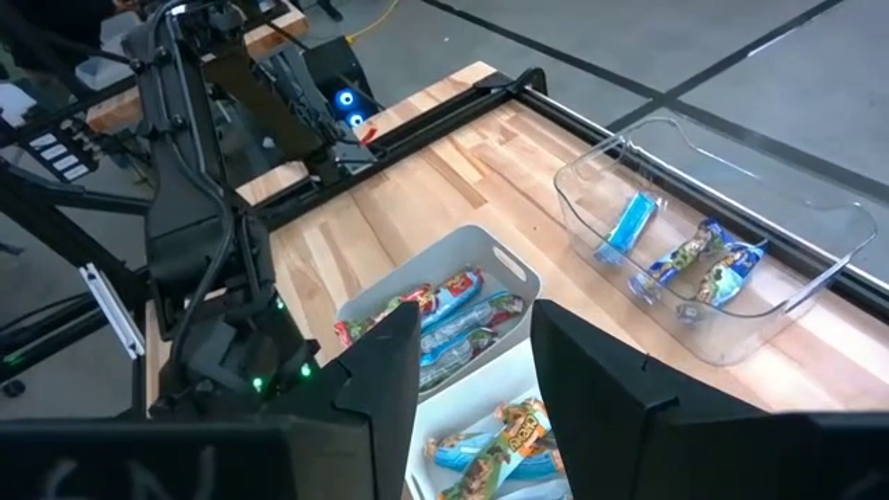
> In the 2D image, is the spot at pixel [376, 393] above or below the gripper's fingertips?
below
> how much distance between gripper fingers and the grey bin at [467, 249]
43.0 cm
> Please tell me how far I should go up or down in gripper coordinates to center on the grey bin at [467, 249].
down 13.7 cm
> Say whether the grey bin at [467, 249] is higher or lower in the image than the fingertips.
higher
